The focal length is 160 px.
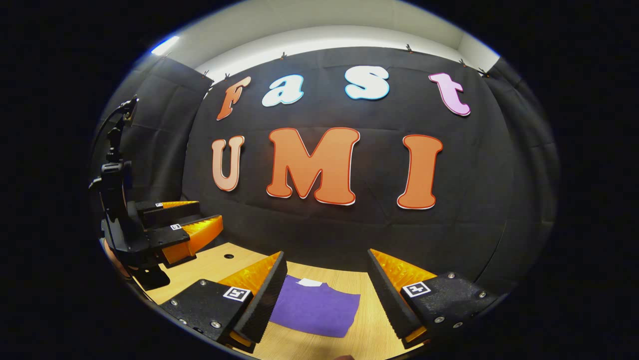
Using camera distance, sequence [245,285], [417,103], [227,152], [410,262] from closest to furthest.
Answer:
[245,285] < [417,103] < [410,262] < [227,152]

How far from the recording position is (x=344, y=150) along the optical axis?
20.86 inches

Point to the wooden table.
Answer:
(369, 332)

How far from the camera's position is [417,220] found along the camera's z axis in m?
0.52

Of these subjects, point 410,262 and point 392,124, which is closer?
point 392,124

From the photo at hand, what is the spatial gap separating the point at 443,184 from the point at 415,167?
145 millimetres

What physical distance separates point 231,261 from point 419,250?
84.6 centimetres

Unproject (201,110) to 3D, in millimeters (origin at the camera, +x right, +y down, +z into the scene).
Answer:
(-770, -552, 714)

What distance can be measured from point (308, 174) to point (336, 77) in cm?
47.7

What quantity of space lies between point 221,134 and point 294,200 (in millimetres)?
559

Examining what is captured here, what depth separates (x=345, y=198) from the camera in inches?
21.91

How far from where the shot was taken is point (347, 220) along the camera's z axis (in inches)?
22.74

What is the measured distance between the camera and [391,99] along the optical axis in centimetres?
47.0

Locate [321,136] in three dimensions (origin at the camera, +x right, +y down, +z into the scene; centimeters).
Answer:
(0.3, -19.8, 54.4)

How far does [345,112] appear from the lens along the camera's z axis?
52.1 cm

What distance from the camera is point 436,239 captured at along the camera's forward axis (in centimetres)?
50.9

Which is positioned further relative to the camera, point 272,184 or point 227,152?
point 227,152

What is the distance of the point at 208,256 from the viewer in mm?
565
